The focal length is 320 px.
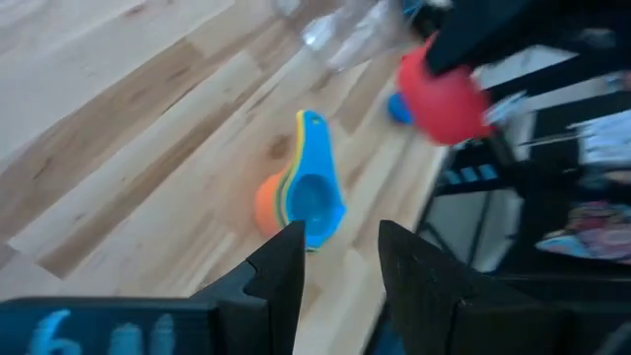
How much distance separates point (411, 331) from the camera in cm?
8.0

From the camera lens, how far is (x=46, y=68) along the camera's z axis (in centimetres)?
25.2

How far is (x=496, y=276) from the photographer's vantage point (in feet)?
7.813

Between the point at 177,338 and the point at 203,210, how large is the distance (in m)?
0.293

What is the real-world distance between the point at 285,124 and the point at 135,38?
0.173m

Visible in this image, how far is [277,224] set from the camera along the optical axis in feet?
1.014

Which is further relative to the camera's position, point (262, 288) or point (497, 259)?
point (497, 259)

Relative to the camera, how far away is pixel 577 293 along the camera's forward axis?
1869 mm

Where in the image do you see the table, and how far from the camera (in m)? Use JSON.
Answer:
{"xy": [187, 168], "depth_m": 0.309}

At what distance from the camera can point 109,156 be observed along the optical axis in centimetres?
27.0

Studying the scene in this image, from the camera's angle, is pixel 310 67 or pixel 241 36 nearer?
pixel 241 36

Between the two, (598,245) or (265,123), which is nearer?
(265,123)

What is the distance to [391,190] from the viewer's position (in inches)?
19.34

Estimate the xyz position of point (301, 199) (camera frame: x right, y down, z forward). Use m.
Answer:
(-0.016, 0.019, 0.315)

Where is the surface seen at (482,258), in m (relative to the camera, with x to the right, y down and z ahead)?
(1.267, 0.603, 2.435)

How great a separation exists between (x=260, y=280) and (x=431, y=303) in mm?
37

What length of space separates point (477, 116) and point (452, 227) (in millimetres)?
2275

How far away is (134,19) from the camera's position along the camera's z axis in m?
0.298
